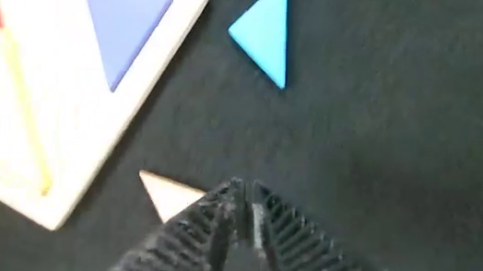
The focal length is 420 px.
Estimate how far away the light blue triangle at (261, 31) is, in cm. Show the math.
True size ≈ 2.6 cm
Opposite edges: (228, 30), (287, 32)
Size in the image = sqrt((287 - 228)^2 + (32 - 30)^2) = 59 px
Depth = focal length * true size / size in the image = 420 * 2.6 / 59 = 18.5 cm
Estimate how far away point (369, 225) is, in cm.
19.7
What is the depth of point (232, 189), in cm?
12.8
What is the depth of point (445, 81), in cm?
19.7
